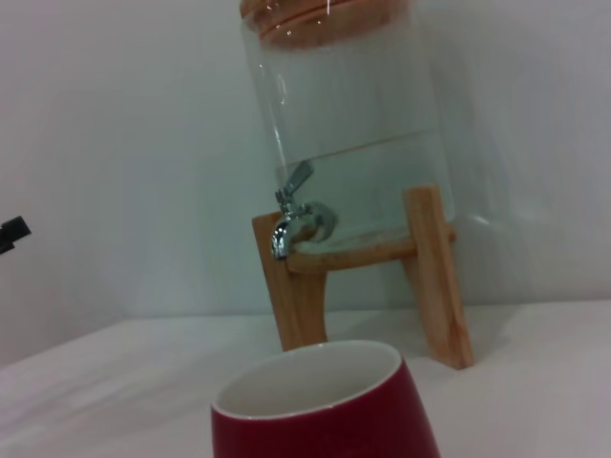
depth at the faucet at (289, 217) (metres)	0.454
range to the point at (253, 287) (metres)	0.784
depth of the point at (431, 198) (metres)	0.422
